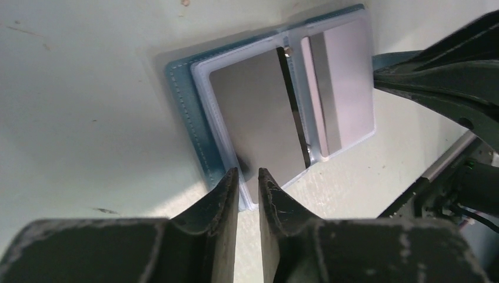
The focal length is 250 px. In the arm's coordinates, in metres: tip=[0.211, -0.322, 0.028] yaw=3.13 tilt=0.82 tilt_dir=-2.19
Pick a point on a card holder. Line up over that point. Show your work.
Card holder: pixel (272, 92)
Going straight down, the gripper lands at: (232, 163)
Offset right in the image ≈ 0.023 m
Offset up in the image ≈ 0.045 m
Image right, in the arm's axes = (cos(yaw), sin(yaw)) = (cos(3.13), sin(3.13)) = (-1.000, 0.012)
Image up, in the arm's axes = (-sin(yaw), cos(yaw)) = (-0.012, -1.000)
Move = offset right × image right + offset up × image up = 0.023 × (-1.000, 0.012) + 0.045 × (-0.012, -1.000) = (-0.024, -0.045) m
Target = tip + move = (0.211, -0.322) + (-0.024, -0.045) = (0.187, -0.367) m
Length of the move = √((-0.024)² + (-0.045)²) = 0.051 m
Lined up to begin with (within 0.02 m)? 0.051 ≥ 0.02, so no
